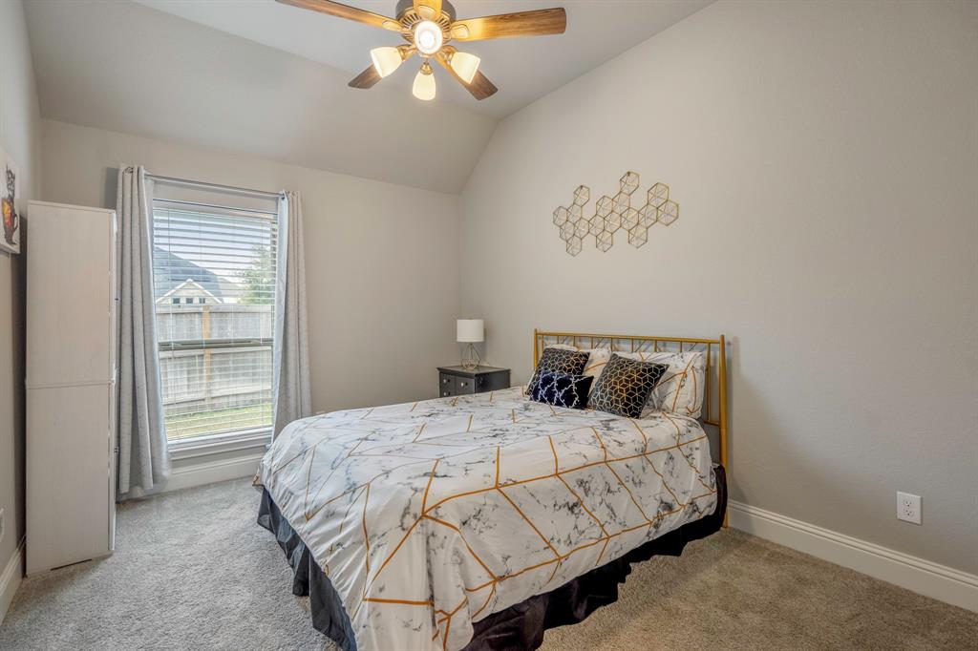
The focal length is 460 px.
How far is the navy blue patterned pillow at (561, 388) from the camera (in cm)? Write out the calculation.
Opposite edges: (529, 386), (590, 392)
Actual span ≈ 37.5 cm
Span in pixels = √((590 - 529)² + (392 - 386)²) = 61 px
Depth = focal length × actual span / span in pixels = 460 × 37.5 / 61 = 282.8 cm
